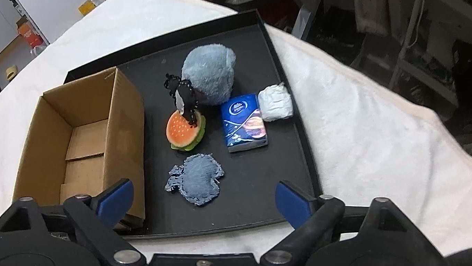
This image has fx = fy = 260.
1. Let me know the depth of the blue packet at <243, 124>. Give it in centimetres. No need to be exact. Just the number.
33
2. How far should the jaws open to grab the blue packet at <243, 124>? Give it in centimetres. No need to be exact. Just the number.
5
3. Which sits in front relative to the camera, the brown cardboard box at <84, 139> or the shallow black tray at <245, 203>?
shallow black tray
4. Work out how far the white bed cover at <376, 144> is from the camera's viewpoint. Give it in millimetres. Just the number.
270
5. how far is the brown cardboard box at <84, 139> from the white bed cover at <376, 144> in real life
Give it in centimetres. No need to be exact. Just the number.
44
